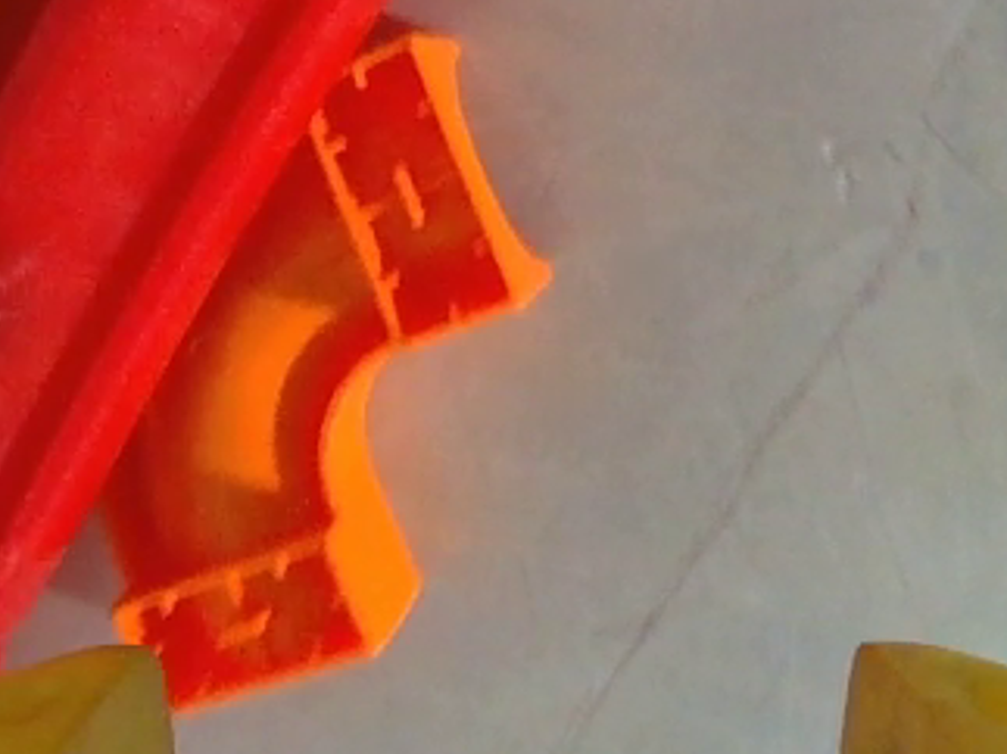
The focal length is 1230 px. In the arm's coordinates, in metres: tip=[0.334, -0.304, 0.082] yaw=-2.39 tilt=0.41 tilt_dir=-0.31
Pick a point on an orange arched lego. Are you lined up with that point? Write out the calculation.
Orange arched lego: pixel (310, 387)
Spot straight below the gripper: (601, 487)
Error right in the picture ≈ -0.033 m
Error up in the picture ≈ 0.014 m
Picture right, in the arm's axes = (cos(yaw), sin(yaw)) = (cos(-2.39), sin(-2.39)) = (-0.731, -0.683)
Picture up, in the arm's axes = (-sin(yaw), cos(yaw)) = (0.683, -0.731)
Move = error right × picture right + error up × picture up = -0.033 × (-0.731, -0.683) + 0.014 × (0.683, -0.731) = (0.034, 0.012) m
New position = tip + move = (0.334, -0.304) + (0.034, 0.012) = (0.368, -0.292) m
Distance to move = √(0.034² + 0.012²) = 0.036 m
Lined up (within 0.02 m)? 0.036 ≥ 0.02, so no
